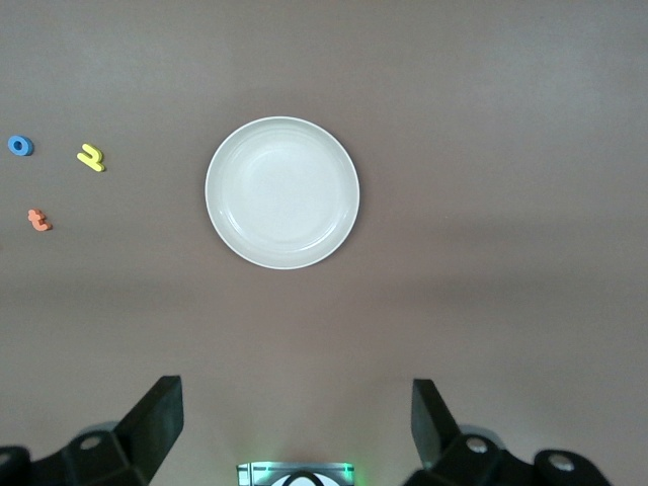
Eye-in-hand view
**Question:** Are the camera and point (x=388, y=47) separated by more than 64 cm?
**Answer:** No

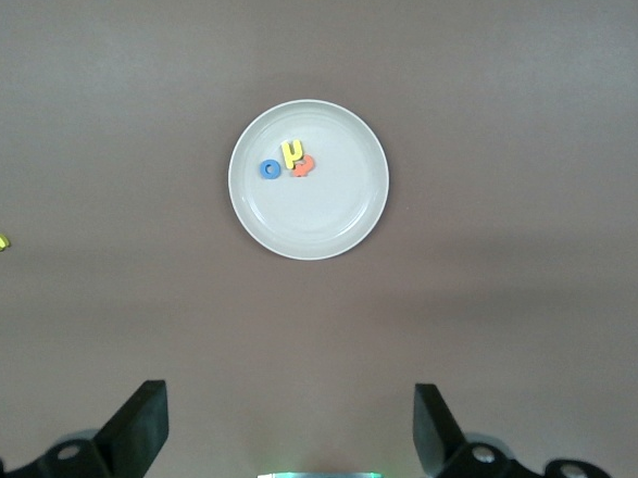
**Question:** Are the camera and point (x=347, y=397) separated by more than 30 cm?
**Answer:** Yes

